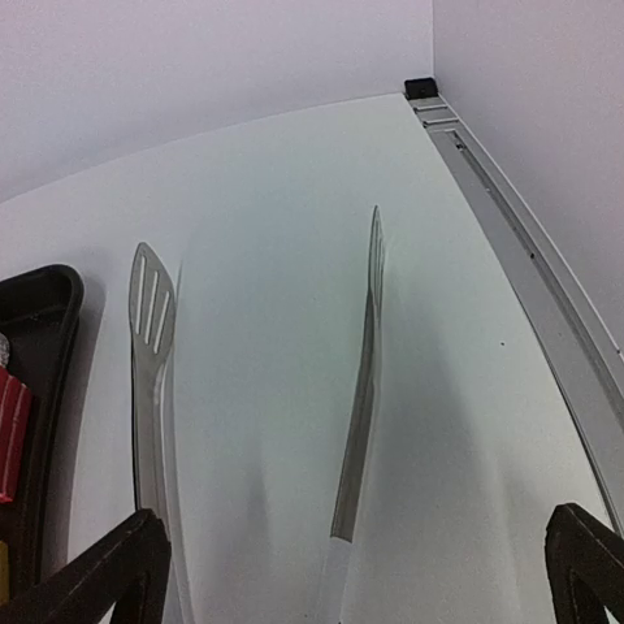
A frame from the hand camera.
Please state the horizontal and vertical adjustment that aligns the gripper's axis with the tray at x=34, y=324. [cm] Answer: 21.0 cm to the left / 2.5 cm down.
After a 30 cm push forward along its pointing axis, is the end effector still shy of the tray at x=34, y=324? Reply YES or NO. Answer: NO.
